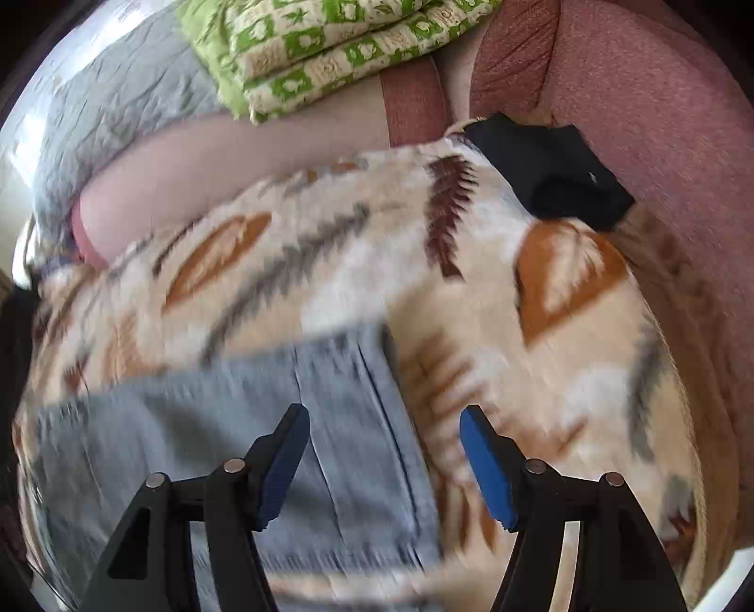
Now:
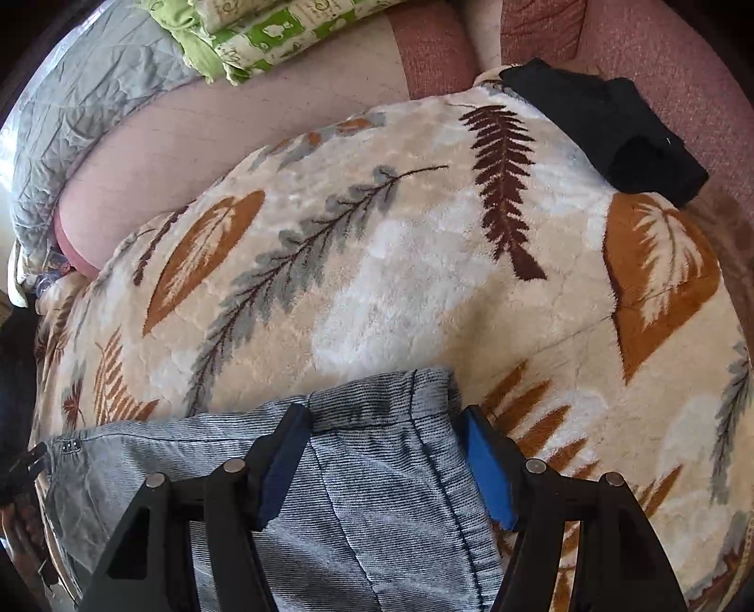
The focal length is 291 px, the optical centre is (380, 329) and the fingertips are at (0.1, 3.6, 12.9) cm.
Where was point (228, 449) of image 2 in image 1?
[234, 391]
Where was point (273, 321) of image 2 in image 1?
[274, 305]
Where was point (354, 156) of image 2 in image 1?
[341, 192]
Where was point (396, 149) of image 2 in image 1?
[372, 189]
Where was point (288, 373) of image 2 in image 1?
[283, 337]
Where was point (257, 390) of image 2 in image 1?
[258, 349]
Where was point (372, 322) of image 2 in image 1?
[343, 304]
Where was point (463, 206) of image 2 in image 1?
[412, 233]
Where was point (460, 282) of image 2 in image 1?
[402, 282]
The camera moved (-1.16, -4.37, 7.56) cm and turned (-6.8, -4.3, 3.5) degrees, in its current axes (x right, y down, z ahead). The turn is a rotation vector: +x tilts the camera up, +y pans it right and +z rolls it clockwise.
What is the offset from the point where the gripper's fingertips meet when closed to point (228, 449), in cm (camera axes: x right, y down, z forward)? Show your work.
Same point in image 1: (234, 391)
Lens distortion: too large to triangulate
Depth ≈ 13.8 cm
Right of the camera ≈ -8.6 cm
Down from the camera ≈ 6.8 cm
Offset = (right, down, depth) - fingertips = (-8.6, 6.8, 13.8) - (0.1, 3.6, 12.9) = (-8.7, 3.2, 0.9) cm
Between the fingers? no
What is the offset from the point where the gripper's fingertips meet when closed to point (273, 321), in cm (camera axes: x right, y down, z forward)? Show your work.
Same point in image 1: (274, 305)
Lens distortion: small
With the camera's turn undone = (274, 305) rotated by (6.8, 4.3, -3.5) degrees = (294, 277)
Parallax in y = 277 - 321 = -44 px
Pixels from centre = 277 - 329 = -52 px
Depth = (focal length · move down - pixels from centre · move ahead) / parallax = (291 · (-4.37) - (-52) · 7.56) / (-44) = (-1271.67 - (-393.12)) / (-44) = -878.55 / (-44) = 20.0 cm
Right of the camera ≈ -7.7 cm
Down from the camera ≈ -0.5 cm
Offset = (right, down, depth) - fingertips = (-7.7, -0.5, 20.0) - (0.1, 3.6, 12.9) = (-7.8, -4.1, 7.1) cm
Between the fingers? no
